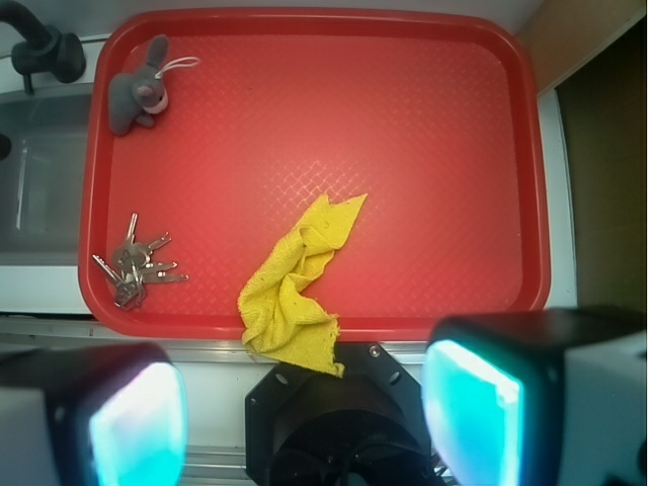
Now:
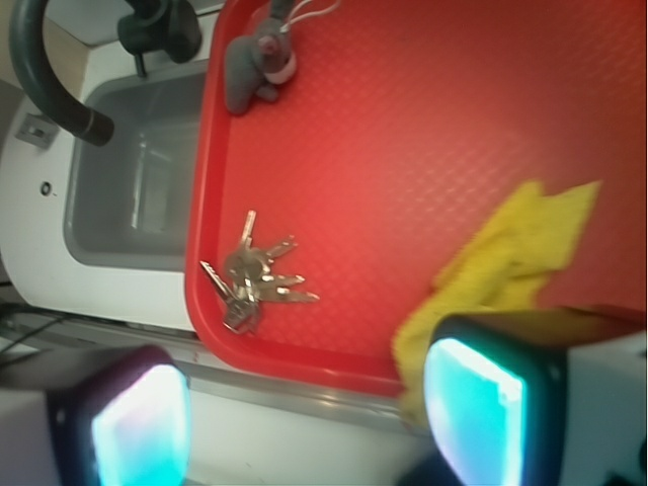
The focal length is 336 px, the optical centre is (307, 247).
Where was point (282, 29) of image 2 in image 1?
[157, 76]
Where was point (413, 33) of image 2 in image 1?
[255, 86]
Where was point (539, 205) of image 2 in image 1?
[329, 209]
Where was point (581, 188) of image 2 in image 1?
[356, 199]
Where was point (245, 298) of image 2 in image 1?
[132, 282]
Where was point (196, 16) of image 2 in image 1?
[81, 43]
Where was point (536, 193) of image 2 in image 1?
[327, 202]
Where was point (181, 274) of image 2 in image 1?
[74, 267]
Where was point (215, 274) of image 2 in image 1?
[105, 265]
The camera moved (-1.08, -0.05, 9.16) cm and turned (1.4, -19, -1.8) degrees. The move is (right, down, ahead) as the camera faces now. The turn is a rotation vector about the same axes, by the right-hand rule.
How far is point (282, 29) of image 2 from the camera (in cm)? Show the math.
Match in image 1: (157, 76)
Lens distortion: too large to triangulate
Estimated depth ≈ 19.7 cm
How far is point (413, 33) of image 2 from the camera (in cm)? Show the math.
Match in image 1: (255, 86)
Lens distortion: too large to triangulate
Estimated depth ≈ 20.8 cm
